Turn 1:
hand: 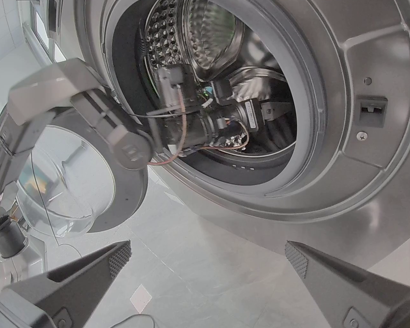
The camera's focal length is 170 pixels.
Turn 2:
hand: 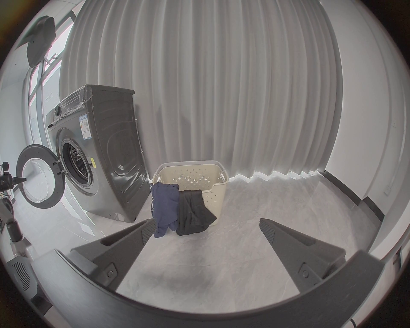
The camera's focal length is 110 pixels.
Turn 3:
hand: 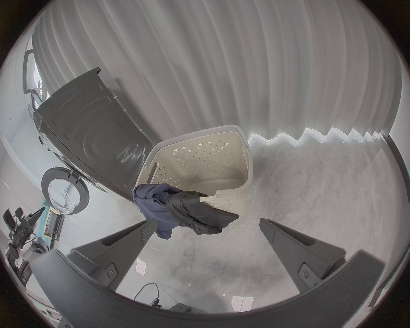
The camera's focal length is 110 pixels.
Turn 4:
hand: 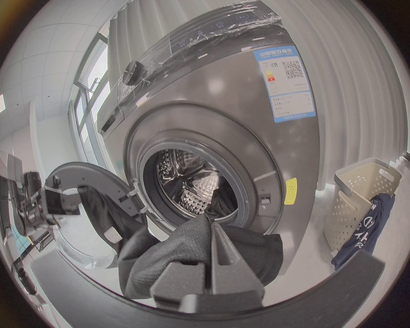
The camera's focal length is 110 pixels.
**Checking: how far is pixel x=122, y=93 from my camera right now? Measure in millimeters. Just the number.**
199

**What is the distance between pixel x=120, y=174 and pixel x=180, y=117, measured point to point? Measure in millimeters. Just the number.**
341

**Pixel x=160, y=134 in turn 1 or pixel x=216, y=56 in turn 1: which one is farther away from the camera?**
pixel x=216, y=56 in turn 1

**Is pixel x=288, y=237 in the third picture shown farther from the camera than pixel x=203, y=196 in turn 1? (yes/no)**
no

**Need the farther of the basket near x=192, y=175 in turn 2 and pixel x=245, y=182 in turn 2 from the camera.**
pixel x=245, y=182 in turn 2

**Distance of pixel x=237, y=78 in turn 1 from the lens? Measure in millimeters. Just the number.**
432

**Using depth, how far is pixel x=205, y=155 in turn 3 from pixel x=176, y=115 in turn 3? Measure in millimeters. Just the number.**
387

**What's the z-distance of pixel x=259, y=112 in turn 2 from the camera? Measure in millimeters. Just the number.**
818

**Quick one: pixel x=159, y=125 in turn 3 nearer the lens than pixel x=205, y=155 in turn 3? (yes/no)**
no

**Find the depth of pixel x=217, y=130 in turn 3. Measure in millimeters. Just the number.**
393

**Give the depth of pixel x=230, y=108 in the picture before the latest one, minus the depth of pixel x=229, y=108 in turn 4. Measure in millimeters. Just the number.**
432

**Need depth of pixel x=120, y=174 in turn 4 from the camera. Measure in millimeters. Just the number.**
350

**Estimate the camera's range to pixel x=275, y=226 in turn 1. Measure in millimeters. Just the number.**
282

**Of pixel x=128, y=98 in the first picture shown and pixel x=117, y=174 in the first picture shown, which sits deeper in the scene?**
pixel x=117, y=174 in the first picture shown

